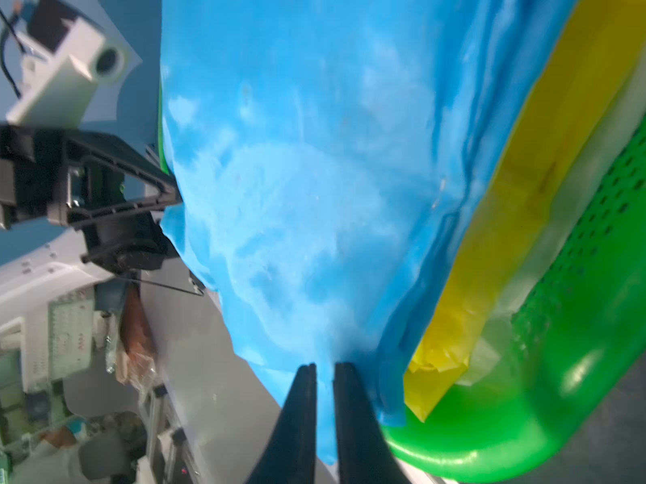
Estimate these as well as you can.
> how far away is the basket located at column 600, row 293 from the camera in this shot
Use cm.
From the look of it, the basket located at column 600, row 293 is 9 cm from the camera.
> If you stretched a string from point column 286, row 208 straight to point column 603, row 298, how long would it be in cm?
Between point column 286, row 208 and point column 603, row 298, the distance is 10 cm.
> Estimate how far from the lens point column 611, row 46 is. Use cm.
The range from the camera to point column 611, row 46 is 10 cm.
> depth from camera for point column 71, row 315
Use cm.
The estimated depth of point column 71, row 315 from the camera is 68 cm.
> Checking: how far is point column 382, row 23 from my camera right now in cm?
Seen from the camera, point column 382, row 23 lies at a depth of 7 cm.
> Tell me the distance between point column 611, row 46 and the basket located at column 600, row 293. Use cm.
Going straight from point column 611, row 46 to the basket located at column 600, row 293 covers 9 cm.
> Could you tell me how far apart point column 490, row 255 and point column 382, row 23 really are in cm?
distance from point column 490, row 255 to point column 382, row 23 is roughly 10 cm
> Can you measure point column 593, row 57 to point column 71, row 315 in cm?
The distance of point column 593, row 57 from point column 71, row 315 is about 97 cm.
